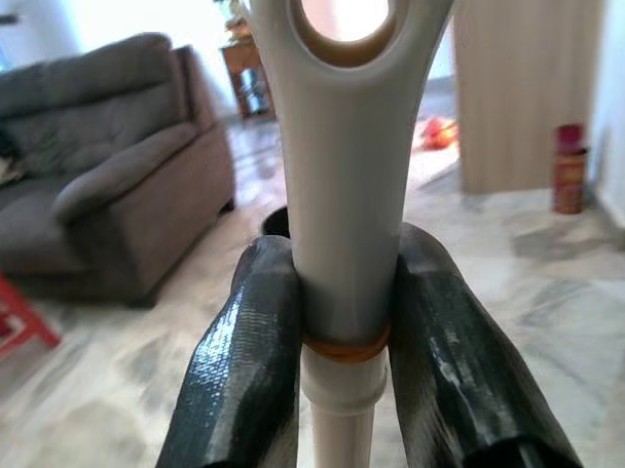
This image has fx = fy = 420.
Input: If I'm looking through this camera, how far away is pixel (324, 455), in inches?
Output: about 5 in
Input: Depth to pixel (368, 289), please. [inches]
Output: about 3 in
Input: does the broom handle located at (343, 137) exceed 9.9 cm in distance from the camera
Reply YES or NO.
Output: NO
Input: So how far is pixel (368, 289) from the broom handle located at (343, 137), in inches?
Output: about 1 in
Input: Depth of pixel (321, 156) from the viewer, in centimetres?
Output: about 7 cm
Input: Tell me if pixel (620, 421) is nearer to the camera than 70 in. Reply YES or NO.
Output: YES
